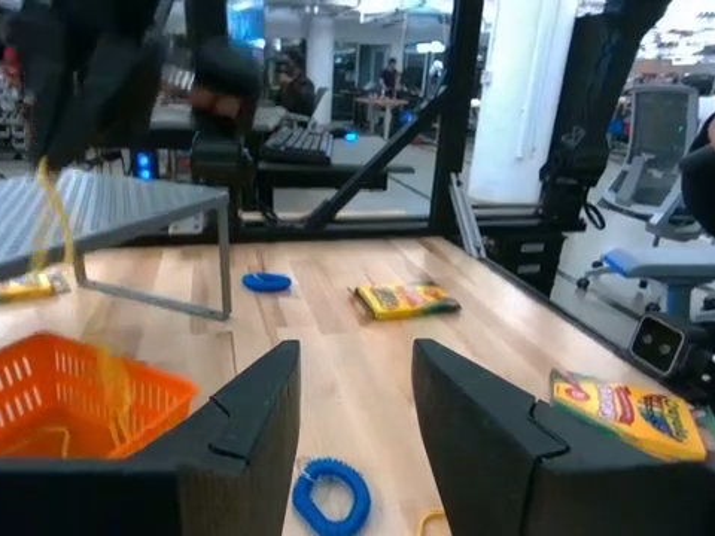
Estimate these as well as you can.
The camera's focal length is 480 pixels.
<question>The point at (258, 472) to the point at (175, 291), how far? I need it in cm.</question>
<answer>53.7 centimeters</answer>
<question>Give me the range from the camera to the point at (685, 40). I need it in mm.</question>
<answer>3597 millimeters</answer>
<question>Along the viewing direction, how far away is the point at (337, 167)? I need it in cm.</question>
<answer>108.3 centimeters</answer>
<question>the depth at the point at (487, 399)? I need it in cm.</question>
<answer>7.7 centimeters</answer>
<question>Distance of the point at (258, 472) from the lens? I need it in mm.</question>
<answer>60 millimeters</answer>
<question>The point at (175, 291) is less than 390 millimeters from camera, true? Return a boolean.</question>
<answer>False</answer>
